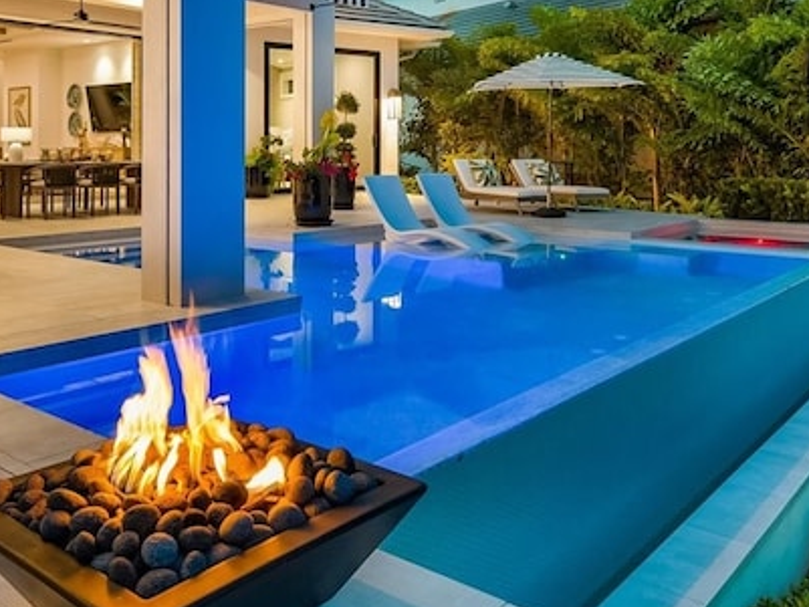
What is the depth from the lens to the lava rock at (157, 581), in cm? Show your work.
Edges: (136, 589), (177, 573)
True span across the view ≈ 10.3 cm
Span in the image = √((177 - 136)² + (589 - 573)²) = 44 px
Focal length ≈ 880 px
Depth = focal length · true span / span in the image = 880 · 10.3 / 44 = 206.0 cm
